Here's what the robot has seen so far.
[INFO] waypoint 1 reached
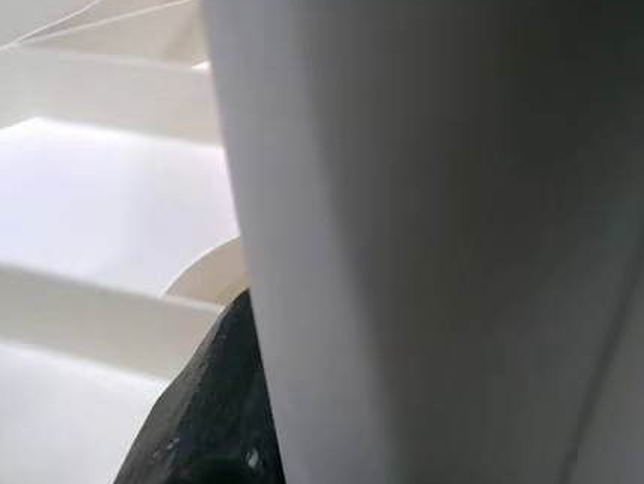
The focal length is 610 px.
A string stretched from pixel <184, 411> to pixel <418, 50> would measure 1.7 inches.
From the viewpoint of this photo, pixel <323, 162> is 2.3 inches away.
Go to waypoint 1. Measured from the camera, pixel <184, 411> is 2.5 inches away.
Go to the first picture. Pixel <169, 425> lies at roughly 2.5 inches from the camera.
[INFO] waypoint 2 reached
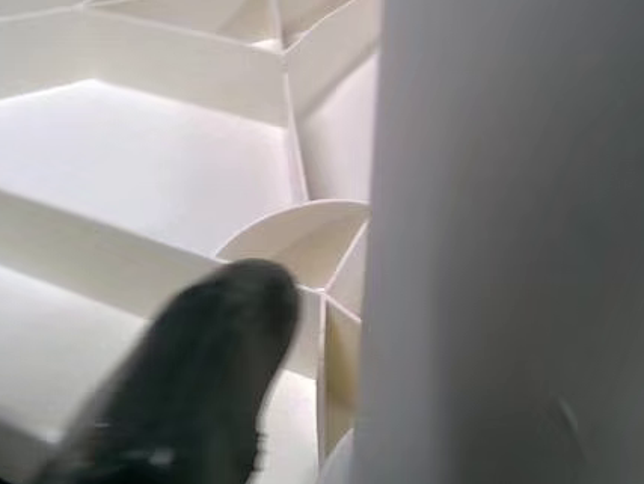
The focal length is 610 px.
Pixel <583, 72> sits 1.8 inches from the camera.
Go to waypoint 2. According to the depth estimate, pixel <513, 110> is 1.9 inches from the camera.
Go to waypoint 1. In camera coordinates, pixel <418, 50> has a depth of 1.9 inches.
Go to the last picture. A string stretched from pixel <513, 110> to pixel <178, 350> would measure 1.7 inches.
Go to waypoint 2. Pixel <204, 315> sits 2.9 inches from the camera.
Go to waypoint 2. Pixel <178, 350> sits 2.7 inches from the camera.
